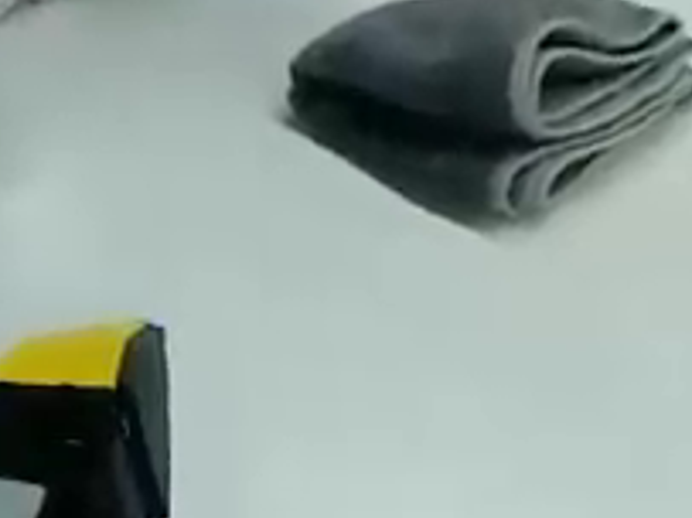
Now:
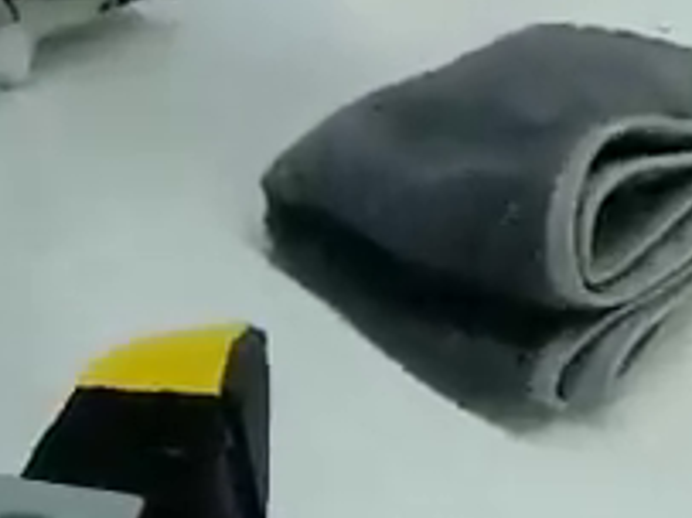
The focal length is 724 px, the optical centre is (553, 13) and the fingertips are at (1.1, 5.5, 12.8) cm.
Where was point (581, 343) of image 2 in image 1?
[526, 161]
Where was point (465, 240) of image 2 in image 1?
[454, 89]
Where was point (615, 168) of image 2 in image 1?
[554, 49]
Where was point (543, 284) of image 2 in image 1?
[507, 114]
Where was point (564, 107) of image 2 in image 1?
[524, 21]
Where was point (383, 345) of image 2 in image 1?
[377, 175]
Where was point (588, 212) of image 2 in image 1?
[536, 73]
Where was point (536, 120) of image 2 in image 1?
[506, 22]
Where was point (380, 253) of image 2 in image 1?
[387, 106]
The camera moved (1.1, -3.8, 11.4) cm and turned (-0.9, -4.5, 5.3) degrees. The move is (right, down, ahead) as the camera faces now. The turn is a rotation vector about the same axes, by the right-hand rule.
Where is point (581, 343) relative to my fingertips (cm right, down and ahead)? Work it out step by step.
Match in image 1: (526, 161)
Lens distortion: too large to triangulate
Depth ≈ 19.7 cm
Right of the camera ≈ 0.8 cm
Down from the camera ≈ 9.7 cm
From the fingertips = (right, down, depth) − fingertips = (0.8, 9.7, 19.7) − (1.1, 5.5, 12.8) = (-0.3, 4.2, 6.9) cm
Between the fingers? no
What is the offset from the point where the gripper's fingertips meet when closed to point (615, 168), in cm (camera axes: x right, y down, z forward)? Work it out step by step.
Match in image 1: (554, 49)
Lens distortion: small
Without the rotation = (554, 49) rotated by (0.9, 4.5, -5.3) degrees = (614, 35)
Disparity in y = 35 − 168 = -133 px
Pixels from centre = 35 − 13 = 22 px
Depth = (focal length × move down − pixels from centre × move ahead) ÷ disparity = (724 × (-3.8) − 22 × 11.4) ÷ (-133) = (-2751.2 − 250.8) ÷ (-133) = -3002 ÷ (-133) = 22.6 cm
Right of the camera = (x − centre x) × depth ÷ focal length = (615 − 553) × 22.6 ÷ 724 = 1.9 cm
Down from the camera = (y − centre y) × depth ÷ focal length = (168 − 13) × 22.6 ÷ 724 = 4.8 cm
From the fingertips = (right, down, depth) − fingertips = (1.9, 4.8, 22.6) − (1.1, 5.5, 12.8) = (0.8, -0.7, 9.8) cm
Between the fingers? no
